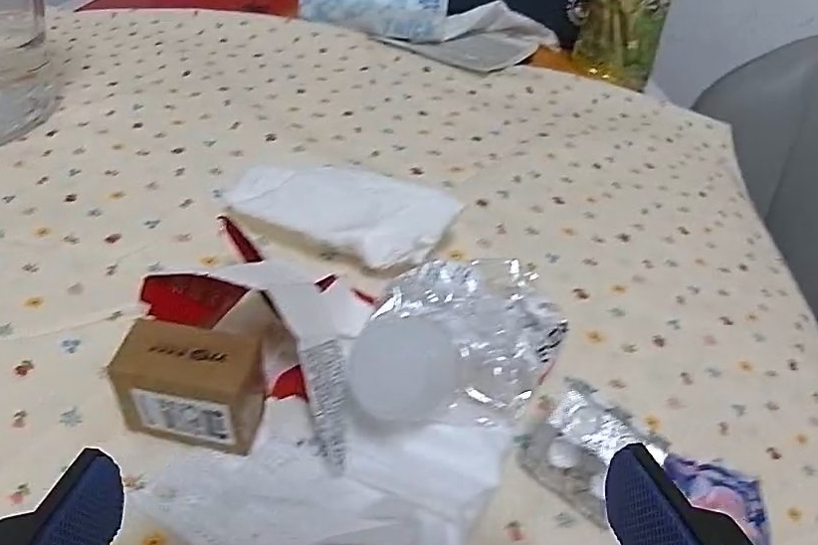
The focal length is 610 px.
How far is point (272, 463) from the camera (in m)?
0.195
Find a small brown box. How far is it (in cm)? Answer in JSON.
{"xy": [188, 387], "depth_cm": 17.9}
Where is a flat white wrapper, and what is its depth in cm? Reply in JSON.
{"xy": [331, 510], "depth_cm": 18.2}
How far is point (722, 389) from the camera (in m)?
0.251
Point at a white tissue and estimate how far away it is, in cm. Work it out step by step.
Location: (347, 214)
Edges: (235, 182), (443, 241)
Size in pixels = √((443 - 235)² + (241 - 182)²) = 216 px
Physical size ≈ 10.5 cm
Distance = focal length × physical size / size in pixels = 610 × 10.5 / 216 = 29.7 cm
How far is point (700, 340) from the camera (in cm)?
27.6
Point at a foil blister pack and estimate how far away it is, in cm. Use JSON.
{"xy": [590, 441], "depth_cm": 18.5}
